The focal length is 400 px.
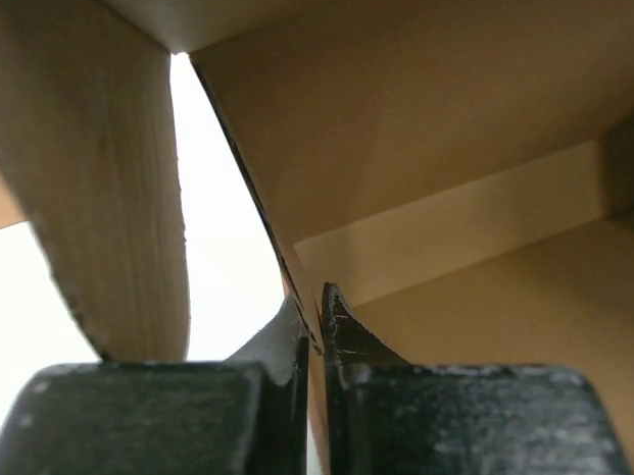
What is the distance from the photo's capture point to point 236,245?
33.4 centimetres

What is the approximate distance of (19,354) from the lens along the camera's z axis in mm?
303

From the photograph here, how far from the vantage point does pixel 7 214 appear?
423 millimetres

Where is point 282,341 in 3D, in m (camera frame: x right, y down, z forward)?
(-0.008, 0.023, 0.087)

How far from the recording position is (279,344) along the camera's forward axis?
0.09m

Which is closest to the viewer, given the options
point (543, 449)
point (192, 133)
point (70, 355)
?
point (543, 449)

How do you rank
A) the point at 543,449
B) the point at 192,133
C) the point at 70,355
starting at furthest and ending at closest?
the point at 192,133 > the point at 70,355 > the point at 543,449

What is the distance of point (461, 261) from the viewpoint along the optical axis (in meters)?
0.27

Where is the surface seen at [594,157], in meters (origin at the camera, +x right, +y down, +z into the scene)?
(0.190, -0.055, 0.267)

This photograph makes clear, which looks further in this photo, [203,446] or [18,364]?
[18,364]

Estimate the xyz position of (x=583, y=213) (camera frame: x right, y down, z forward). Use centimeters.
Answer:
(18.6, -1.7, 27.2)

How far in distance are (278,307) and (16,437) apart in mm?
254

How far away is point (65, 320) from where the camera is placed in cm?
31.7

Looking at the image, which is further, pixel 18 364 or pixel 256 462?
pixel 18 364

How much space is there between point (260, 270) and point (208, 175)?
0.15 m

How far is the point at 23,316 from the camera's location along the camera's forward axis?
0.33m

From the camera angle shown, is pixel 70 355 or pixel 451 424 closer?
pixel 451 424

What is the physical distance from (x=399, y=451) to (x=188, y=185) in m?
0.41

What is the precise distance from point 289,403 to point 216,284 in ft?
0.89

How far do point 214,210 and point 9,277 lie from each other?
0.20m

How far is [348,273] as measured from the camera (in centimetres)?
26.0

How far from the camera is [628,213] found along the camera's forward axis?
271mm
